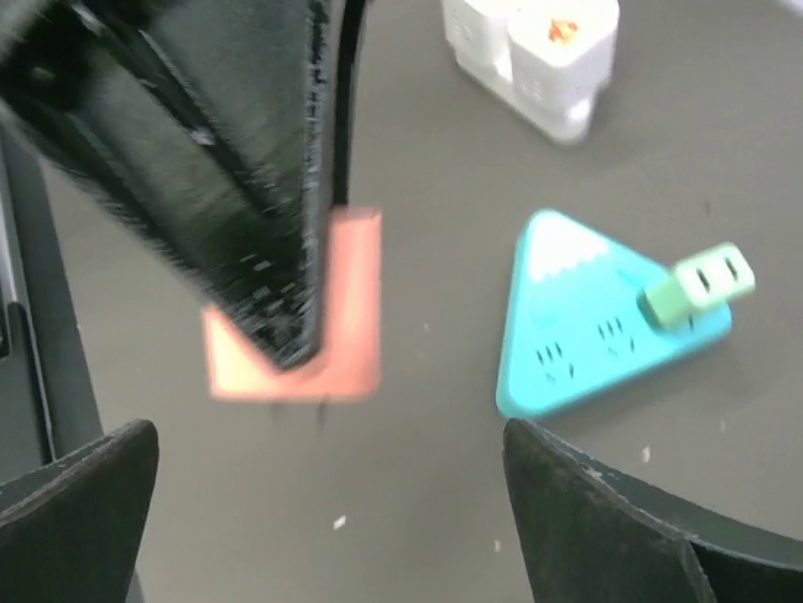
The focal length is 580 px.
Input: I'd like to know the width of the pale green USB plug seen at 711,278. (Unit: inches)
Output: 1.2 in
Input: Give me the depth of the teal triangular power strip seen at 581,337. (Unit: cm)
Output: 34.1 cm
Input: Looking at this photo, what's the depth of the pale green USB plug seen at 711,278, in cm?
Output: 30.5 cm
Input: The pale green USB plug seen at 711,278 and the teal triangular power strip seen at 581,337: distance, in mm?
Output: 73 mm
